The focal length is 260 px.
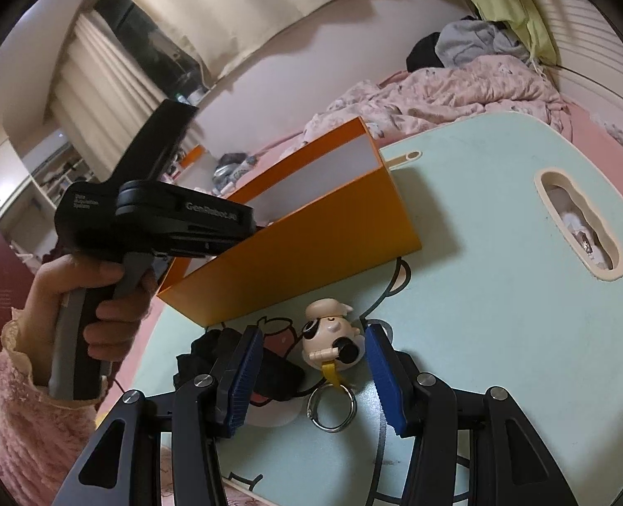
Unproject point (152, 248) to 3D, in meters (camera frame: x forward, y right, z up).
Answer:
(0.135, -0.098, 0.004)

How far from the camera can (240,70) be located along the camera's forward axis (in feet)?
3.788

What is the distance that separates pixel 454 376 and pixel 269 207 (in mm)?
254

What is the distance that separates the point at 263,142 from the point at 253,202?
1.403 meters

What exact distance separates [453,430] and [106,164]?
8.218 ft

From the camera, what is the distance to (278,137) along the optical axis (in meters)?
1.466

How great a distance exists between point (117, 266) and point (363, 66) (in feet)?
4.564

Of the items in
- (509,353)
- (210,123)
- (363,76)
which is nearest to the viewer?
(509,353)

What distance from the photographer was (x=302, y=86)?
1.194m

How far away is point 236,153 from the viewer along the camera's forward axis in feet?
5.059

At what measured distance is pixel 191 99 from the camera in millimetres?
1333

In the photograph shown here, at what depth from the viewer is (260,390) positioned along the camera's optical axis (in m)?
0.134

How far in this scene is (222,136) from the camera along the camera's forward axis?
151.6cm

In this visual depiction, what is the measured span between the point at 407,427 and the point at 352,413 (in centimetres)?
7.2

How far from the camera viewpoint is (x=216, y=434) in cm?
6.3

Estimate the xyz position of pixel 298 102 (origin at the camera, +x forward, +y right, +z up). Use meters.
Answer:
(1.270, -0.072, 0.860)

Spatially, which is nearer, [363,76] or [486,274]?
[486,274]

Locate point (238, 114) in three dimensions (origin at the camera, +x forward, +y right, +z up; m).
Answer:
(1.384, -0.455, 0.874)

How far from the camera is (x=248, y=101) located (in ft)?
4.290

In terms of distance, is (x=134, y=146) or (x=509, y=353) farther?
(x=134, y=146)

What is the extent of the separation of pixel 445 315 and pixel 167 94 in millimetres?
1937

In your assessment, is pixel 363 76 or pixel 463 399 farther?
pixel 363 76

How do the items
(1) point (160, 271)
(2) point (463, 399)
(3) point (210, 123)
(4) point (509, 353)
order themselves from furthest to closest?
(1) point (160, 271) → (3) point (210, 123) → (4) point (509, 353) → (2) point (463, 399)
